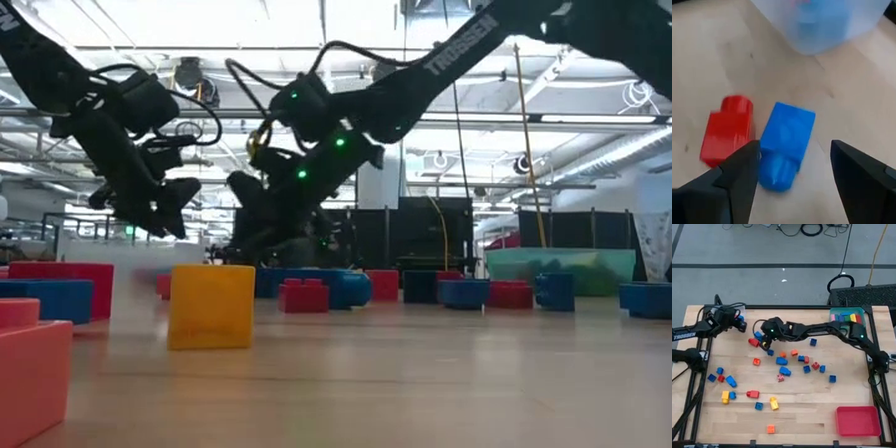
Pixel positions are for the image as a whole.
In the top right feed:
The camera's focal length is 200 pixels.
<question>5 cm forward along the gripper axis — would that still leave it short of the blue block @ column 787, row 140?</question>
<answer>Nope</answer>
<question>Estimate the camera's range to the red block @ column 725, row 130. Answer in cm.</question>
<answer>14.4</answer>
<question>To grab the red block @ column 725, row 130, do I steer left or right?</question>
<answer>left</answer>
